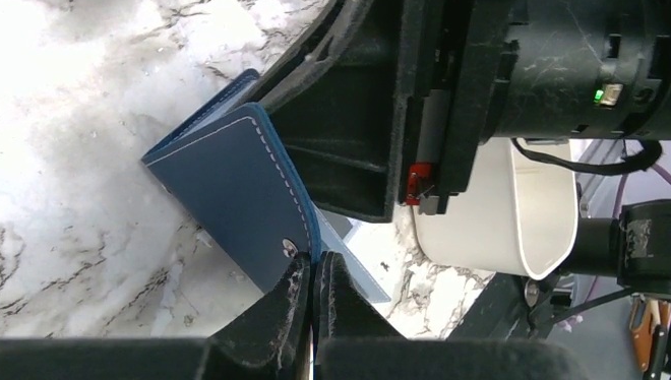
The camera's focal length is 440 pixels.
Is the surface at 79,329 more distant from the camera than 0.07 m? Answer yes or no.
yes

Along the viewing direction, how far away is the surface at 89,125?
Depth: 0.173 m.

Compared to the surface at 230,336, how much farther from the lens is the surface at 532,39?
Just about 0.051 m.

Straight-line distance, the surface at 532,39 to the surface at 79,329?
I'd say 0.188 m.

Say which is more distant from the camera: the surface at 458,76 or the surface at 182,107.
Probably the surface at 182,107.

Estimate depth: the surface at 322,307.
The depth is 0.093 m.

